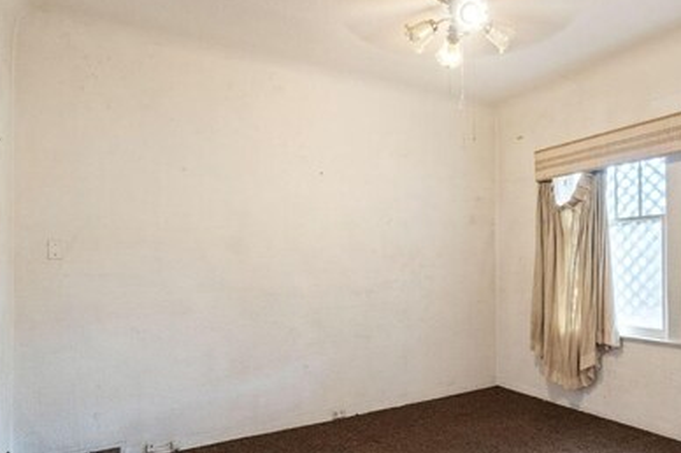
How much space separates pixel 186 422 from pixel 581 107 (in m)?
3.57

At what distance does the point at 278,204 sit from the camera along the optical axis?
3.77 meters

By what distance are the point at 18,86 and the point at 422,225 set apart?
2796mm

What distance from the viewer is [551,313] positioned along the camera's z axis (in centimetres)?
381

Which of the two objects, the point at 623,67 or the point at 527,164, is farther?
the point at 527,164

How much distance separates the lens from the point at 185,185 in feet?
11.5

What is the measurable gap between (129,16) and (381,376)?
295cm

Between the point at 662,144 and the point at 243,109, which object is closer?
the point at 662,144

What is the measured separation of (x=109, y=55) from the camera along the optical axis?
3.38 meters

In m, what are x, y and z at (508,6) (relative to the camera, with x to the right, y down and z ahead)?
(0.94, -1.21, 2.81)

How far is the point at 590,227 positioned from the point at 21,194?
3600 mm

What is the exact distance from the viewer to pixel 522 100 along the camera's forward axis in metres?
4.36

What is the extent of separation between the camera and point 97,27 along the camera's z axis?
3364mm

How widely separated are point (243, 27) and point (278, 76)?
1.82 feet

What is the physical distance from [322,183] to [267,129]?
0.54 meters

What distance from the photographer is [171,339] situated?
3.40 meters

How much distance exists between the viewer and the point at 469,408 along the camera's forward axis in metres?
3.93

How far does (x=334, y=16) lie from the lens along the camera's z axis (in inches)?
122

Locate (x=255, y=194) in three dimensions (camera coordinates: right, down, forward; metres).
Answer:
(-0.56, -0.21, 3.70)

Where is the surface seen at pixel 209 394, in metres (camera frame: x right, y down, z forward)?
(-0.84, 1.11, 3.46)
